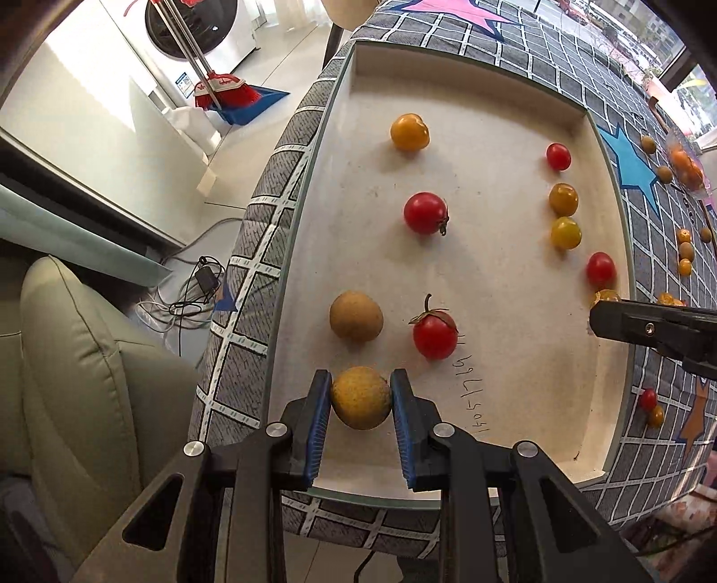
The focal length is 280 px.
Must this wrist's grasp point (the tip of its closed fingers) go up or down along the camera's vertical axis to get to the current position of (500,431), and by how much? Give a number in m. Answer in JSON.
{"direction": "down", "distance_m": 0.039}

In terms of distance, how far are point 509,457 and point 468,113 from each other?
222mm

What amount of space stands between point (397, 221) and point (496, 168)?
0.280ft

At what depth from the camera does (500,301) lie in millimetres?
145

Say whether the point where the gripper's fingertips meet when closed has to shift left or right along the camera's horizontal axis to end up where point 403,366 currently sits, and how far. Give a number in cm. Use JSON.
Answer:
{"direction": "right", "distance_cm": 2.2}

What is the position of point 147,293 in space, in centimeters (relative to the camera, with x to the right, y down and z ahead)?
(-71.9, -3.9, 73.0)

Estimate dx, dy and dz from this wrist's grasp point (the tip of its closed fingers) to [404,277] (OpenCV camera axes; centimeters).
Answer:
(2.4, -5.0, 1.7)

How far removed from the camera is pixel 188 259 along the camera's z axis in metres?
0.743

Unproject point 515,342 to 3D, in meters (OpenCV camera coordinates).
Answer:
(0.089, 0.021, 0.142)

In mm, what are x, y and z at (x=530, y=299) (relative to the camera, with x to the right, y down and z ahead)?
(102, -4, 145)

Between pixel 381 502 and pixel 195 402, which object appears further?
pixel 195 402

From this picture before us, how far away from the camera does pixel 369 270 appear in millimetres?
149

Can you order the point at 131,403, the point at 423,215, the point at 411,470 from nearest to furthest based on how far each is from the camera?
1. the point at 411,470
2. the point at 423,215
3. the point at 131,403

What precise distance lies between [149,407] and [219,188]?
2.407 feet

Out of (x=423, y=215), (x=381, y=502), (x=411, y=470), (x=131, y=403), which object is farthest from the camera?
(x=131, y=403)

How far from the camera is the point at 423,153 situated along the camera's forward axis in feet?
0.522

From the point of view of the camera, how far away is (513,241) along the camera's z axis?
0.491 feet

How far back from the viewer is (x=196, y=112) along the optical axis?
24.63 inches

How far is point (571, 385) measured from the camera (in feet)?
0.453

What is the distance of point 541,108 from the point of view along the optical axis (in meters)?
0.156

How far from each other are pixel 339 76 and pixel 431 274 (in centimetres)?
13.8

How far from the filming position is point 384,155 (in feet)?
0.523

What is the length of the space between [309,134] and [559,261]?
0.192 metres

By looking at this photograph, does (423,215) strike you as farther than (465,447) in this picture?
Yes

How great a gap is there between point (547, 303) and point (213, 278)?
78.2 centimetres

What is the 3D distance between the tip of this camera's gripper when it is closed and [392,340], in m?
0.027

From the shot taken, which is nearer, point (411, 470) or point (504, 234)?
point (411, 470)
